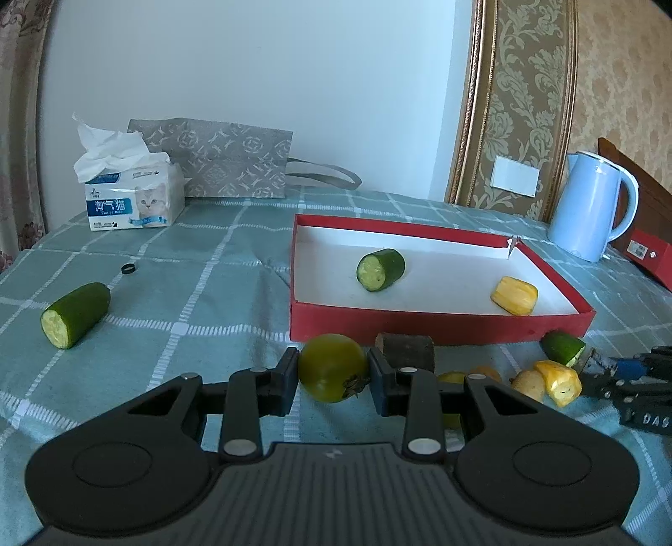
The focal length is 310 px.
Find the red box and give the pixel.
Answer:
(441, 326)

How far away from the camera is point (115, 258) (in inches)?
11.27

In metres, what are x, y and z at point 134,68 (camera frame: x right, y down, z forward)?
(-0.541, -0.574, 0.578)

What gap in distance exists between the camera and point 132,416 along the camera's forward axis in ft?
0.205

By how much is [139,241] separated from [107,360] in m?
0.205

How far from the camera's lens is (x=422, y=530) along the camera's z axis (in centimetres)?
3.7

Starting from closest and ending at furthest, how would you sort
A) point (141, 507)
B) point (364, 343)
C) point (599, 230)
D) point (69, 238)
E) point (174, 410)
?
point (141, 507) → point (174, 410) → point (364, 343) → point (69, 238) → point (599, 230)

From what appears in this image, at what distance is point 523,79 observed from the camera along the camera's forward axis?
62.0 cm

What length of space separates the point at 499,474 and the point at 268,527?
0.143ft

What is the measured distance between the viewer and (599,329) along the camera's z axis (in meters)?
0.285

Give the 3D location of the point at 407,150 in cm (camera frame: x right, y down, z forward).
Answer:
(20.2, -35.2, 79.2)

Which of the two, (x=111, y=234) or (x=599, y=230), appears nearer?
(x=111, y=234)

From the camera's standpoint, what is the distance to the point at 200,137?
0.444m

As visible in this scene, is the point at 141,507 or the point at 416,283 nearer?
the point at 141,507

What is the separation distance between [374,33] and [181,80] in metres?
0.515

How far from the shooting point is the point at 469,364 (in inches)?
8.69

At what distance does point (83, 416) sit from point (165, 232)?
0.919 feet

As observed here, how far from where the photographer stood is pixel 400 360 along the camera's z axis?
17.9 cm
